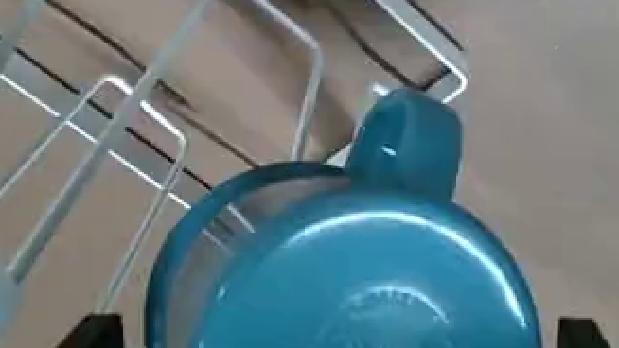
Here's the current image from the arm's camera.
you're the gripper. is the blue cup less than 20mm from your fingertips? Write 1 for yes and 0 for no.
0
